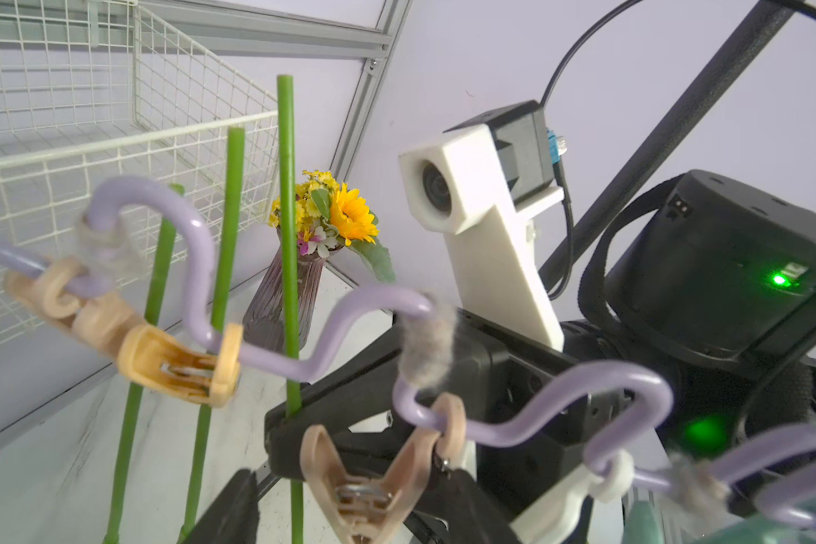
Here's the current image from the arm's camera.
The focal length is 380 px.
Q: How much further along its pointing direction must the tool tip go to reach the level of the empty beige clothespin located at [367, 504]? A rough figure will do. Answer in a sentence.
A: Depth-wise, along the approach, the empty beige clothespin located at [367, 504] lies in front of the fingers by 1 centimetre.
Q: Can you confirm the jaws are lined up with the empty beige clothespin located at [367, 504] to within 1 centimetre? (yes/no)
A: No
